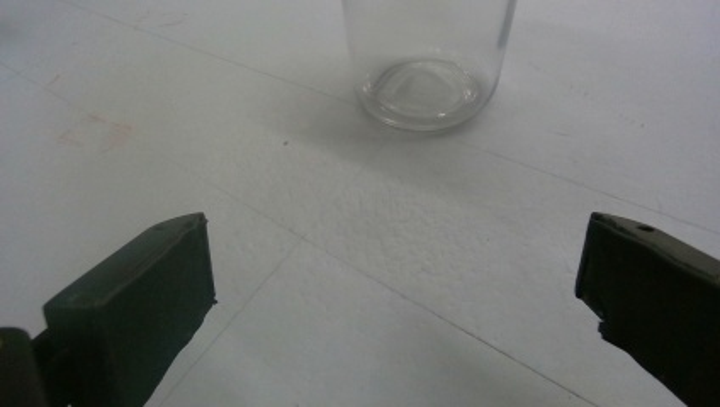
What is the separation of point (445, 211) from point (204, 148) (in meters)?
0.145

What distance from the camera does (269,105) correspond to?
0.237 metres

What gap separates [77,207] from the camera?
200mm

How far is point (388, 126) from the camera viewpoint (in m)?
0.214

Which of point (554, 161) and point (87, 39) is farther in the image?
point (87, 39)

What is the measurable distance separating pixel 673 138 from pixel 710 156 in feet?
0.057

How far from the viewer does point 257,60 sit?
0.273 metres

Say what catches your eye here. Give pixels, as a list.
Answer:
- upright glass jar [428, 65]

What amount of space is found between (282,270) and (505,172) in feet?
0.388

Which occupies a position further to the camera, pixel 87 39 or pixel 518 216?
pixel 87 39

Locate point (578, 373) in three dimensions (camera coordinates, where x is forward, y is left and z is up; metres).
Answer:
(0.128, -0.076, -0.060)

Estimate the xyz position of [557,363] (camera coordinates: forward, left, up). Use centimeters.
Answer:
(13.0, -7.0, -5.7)

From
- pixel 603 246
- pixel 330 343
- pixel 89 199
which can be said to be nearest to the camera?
pixel 603 246

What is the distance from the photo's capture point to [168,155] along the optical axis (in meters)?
0.218

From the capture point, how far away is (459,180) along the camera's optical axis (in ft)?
0.605

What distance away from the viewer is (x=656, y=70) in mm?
220

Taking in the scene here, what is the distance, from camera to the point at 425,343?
0.139 metres

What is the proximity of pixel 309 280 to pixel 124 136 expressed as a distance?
0.166m
